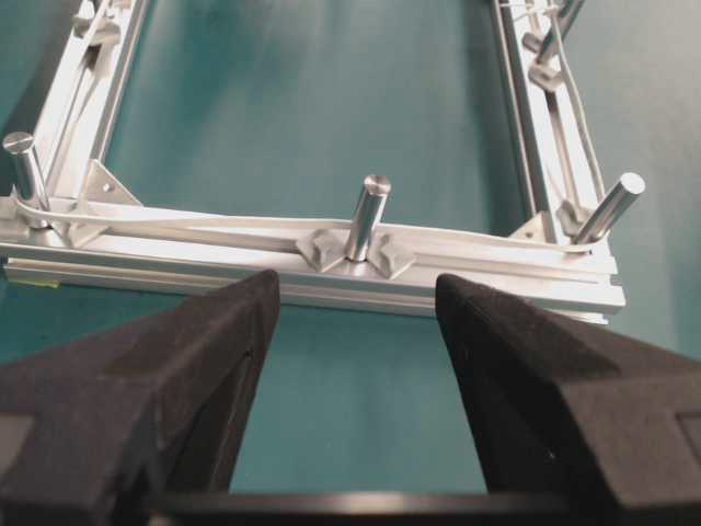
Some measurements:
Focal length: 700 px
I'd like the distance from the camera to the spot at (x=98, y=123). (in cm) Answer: 36.5 cm
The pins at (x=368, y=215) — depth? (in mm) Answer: 307 mm
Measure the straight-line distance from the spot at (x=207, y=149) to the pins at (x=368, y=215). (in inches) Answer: 5.2 in
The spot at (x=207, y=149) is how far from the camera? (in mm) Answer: 395 mm
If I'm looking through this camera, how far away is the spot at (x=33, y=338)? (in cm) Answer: 31.5 cm
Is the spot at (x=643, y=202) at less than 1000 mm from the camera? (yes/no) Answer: Yes
